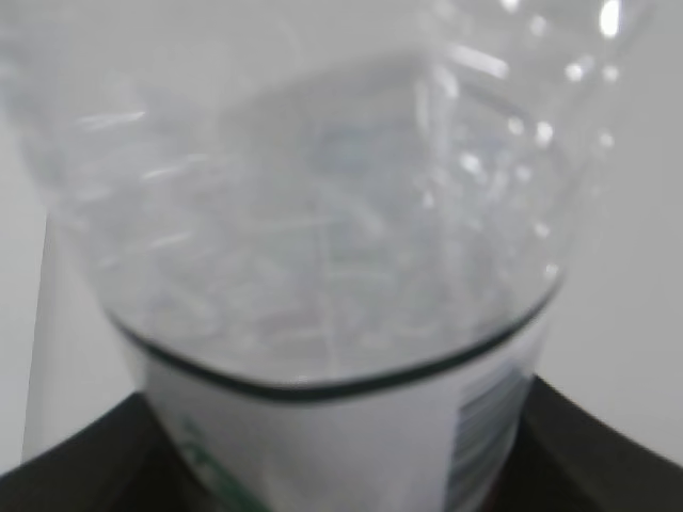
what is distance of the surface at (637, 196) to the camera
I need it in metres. Around 0.316 m.
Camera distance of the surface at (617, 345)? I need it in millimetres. Depth: 293 mm.
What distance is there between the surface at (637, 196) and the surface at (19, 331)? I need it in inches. roughly 18.7 in
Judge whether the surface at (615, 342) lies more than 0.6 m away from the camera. no
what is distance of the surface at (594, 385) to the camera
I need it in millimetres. Approximately 290 mm.
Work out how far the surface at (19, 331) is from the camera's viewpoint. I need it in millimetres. About 442 mm from the camera.
